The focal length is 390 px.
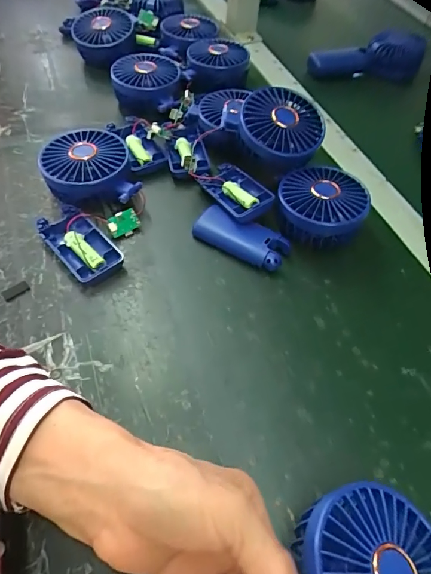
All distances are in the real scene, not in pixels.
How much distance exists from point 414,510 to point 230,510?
12.7cm

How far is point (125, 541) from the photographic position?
185 millimetres

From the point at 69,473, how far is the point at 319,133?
36.9 centimetres

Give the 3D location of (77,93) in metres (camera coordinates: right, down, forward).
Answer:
(-0.192, -0.269, 0.534)

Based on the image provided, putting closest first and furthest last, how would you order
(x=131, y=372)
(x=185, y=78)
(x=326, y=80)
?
(x=131, y=372) → (x=185, y=78) → (x=326, y=80)

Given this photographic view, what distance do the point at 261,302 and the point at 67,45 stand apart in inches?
20.70

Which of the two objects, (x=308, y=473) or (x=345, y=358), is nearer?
(x=308, y=473)

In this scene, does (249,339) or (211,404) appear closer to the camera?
(211,404)

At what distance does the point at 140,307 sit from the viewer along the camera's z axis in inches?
13.45

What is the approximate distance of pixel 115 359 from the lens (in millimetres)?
314

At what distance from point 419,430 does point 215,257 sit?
22.6cm

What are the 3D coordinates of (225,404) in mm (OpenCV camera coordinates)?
(7, 89, 295)

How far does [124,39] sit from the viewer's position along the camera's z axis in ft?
1.76

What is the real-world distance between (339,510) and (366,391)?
4.52 inches

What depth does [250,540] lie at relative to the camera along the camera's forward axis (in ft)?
0.56

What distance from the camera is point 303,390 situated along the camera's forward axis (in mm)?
306

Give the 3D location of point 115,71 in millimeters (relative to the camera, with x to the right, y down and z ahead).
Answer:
(-127, -274, 487)

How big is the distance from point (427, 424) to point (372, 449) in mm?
50

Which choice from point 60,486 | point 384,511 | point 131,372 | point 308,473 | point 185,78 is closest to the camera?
point 60,486

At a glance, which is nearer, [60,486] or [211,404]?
[60,486]

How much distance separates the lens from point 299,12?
76.3 cm

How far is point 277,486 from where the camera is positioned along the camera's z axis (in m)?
0.27

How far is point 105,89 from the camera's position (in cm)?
54.4
